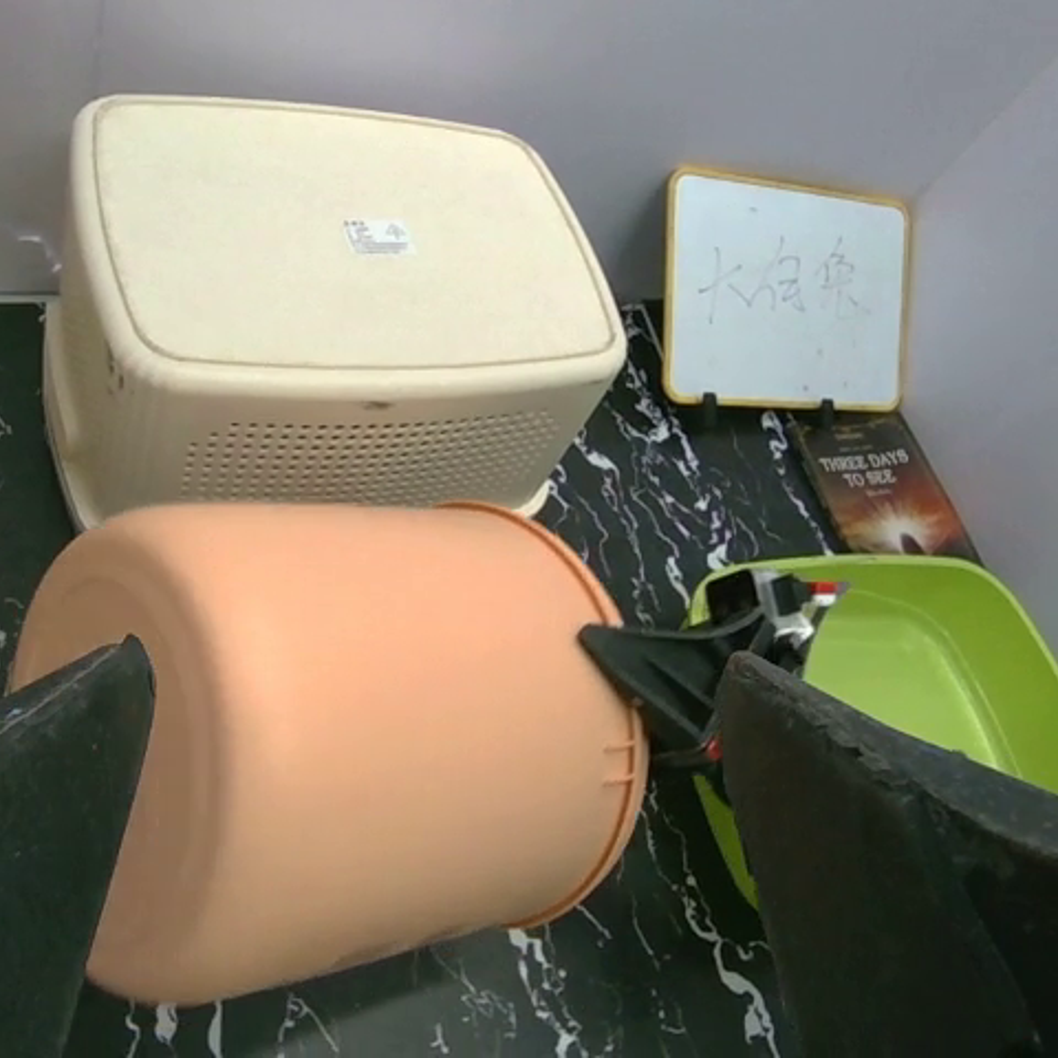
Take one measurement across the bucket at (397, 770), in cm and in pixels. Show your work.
Physical size ≈ 20.0 cm
Edge pixels: (281, 505), (388, 955)
Size in pixels = √((388 - 281)² + (955 - 505)²) = 463 px
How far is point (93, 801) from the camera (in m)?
0.123
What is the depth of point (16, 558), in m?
0.625
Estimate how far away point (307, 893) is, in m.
0.353
